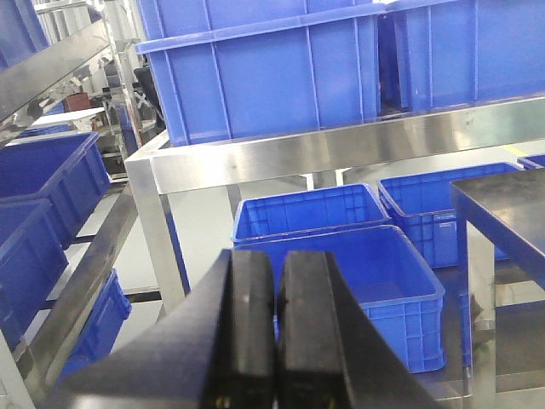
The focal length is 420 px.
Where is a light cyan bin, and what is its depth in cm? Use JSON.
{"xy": [250, 68], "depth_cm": 60.3}
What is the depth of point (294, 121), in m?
0.623
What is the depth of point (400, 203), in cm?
144.9
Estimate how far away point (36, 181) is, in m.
1.200
